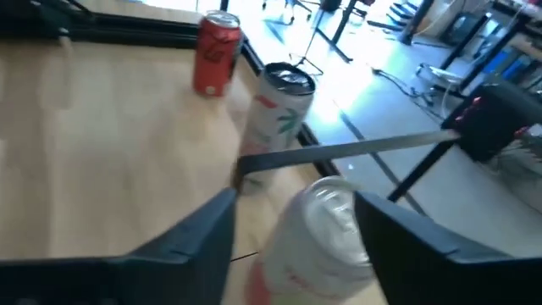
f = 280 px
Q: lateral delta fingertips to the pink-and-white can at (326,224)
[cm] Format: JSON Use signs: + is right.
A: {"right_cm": 1.6}
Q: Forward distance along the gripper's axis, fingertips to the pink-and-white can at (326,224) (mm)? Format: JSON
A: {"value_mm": 27}
